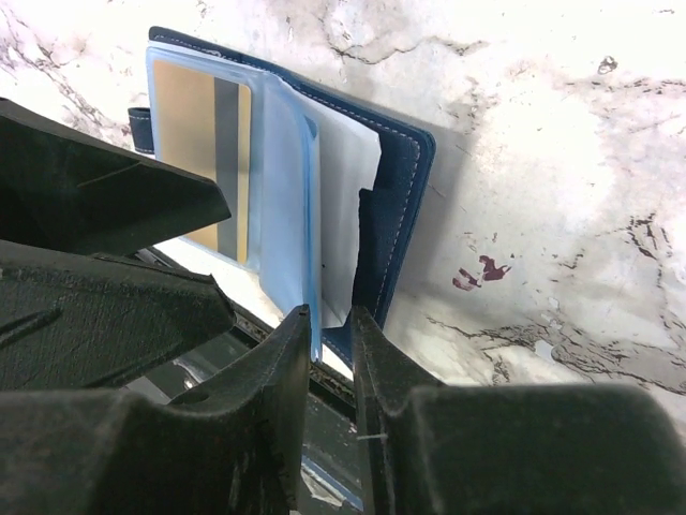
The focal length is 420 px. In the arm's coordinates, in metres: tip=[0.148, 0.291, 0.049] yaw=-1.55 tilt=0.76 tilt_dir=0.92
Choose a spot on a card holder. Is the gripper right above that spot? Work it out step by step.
Card holder: at (389, 206)
Spot straight below the gripper: (359, 294)
Error right in the picture ≈ 0.010 m
Error up in the picture ≈ 0.036 m
Picture right, in the arm's axes = (cos(yaw), sin(yaw)) = (cos(-1.55), sin(-1.55)) = (0.021, -1.000)
Picture up, in the arm's axes = (-sin(yaw), cos(yaw)) = (1.000, 0.021)
Move = error right · picture right + error up · picture up = 0.010 · (0.021, -1.000) + 0.036 · (1.000, 0.021) = (0.036, -0.009) m
Target = tip + move = (0.148, 0.291) + (0.036, -0.009) = (0.184, 0.282) m
Distance to move = √(0.036² + (-0.009)²) = 0.037 m
Lined up (within 0.02 m)? 0.037 ≥ 0.02, so no
